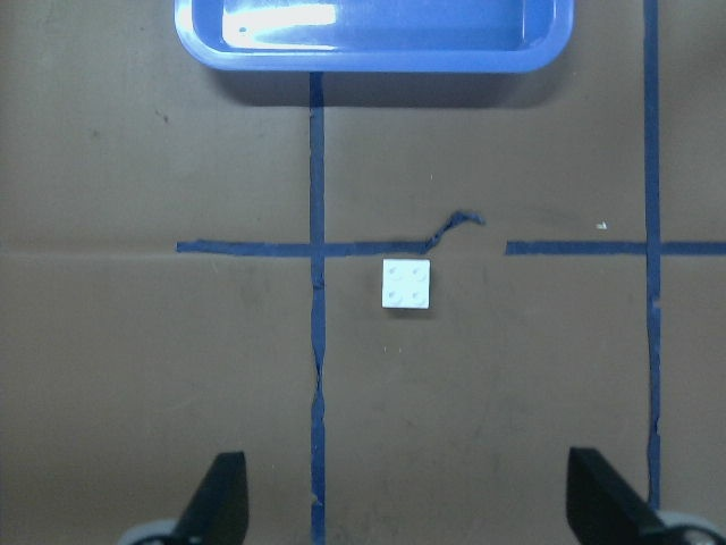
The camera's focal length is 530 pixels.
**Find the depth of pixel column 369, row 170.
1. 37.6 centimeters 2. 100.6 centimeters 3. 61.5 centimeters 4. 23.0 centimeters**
1. 37.6 centimeters

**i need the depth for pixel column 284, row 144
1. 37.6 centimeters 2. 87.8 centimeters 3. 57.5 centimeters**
1. 37.6 centimeters

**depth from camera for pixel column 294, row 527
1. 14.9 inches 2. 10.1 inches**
1. 14.9 inches

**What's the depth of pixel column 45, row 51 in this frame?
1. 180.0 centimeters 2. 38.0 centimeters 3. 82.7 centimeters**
2. 38.0 centimeters

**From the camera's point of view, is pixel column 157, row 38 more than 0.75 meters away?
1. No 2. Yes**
1. No

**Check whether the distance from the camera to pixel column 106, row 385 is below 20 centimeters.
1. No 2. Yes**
1. No

